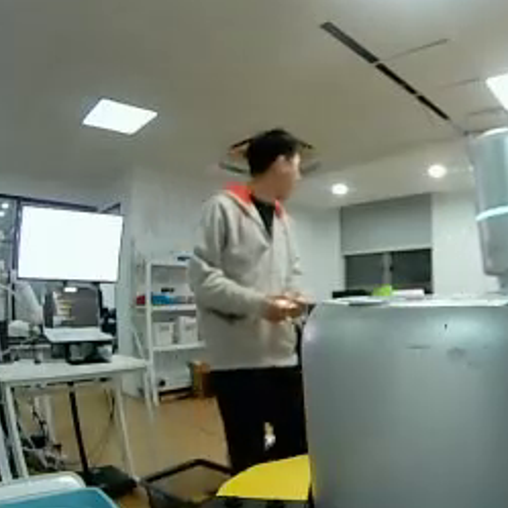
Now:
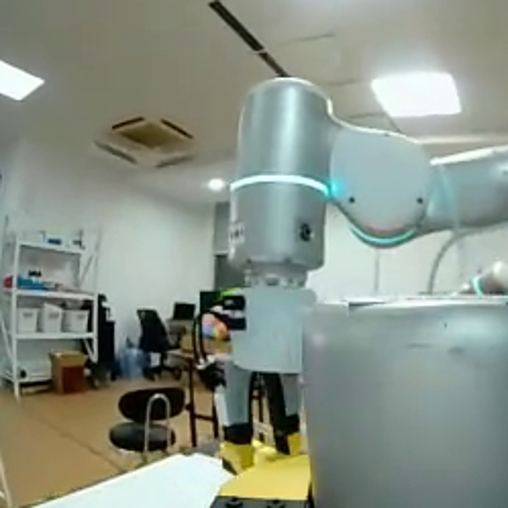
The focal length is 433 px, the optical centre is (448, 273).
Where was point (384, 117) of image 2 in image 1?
[502, 111]
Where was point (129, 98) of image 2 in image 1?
[246, 119]
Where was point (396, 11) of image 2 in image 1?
[504, 13]
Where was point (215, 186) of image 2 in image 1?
[339, 191]
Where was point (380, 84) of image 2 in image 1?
[496, 82]
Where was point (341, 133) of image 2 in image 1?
out of view
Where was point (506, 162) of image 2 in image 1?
out of view
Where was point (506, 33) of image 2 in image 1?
out of view
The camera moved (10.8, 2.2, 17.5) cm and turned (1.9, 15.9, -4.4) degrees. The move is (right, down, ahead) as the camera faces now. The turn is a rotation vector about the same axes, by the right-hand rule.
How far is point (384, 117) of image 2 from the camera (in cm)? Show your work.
Match in image 1: (502, 111)
Lens distortion: too large to triangulate
Depth: about 351.2 cm
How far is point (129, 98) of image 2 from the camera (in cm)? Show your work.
Match in image 1: (246, 119)
Lens distortion: too large to triangulate
Depth: about 259.7 cm
